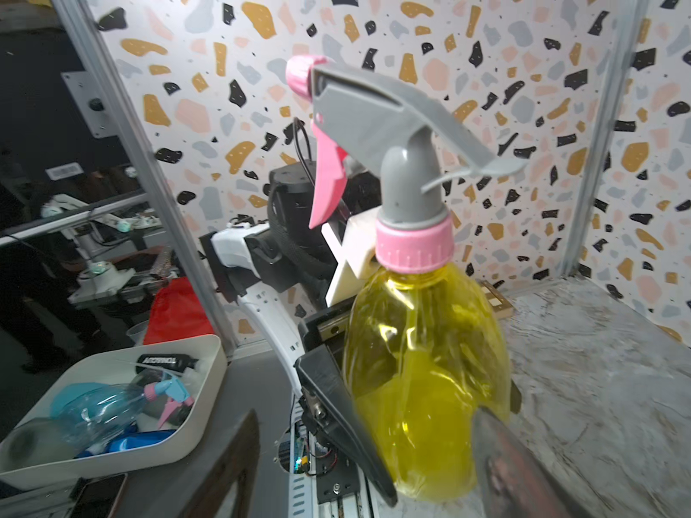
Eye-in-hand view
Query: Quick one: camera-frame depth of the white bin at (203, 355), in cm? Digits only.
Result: 74.4
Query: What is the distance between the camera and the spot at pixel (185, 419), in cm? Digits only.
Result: 60.5
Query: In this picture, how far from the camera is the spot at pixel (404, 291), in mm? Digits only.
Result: 114
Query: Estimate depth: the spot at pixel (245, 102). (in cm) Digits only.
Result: 58.4
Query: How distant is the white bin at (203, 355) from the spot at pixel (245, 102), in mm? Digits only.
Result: 554
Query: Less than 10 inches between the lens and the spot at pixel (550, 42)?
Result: No.
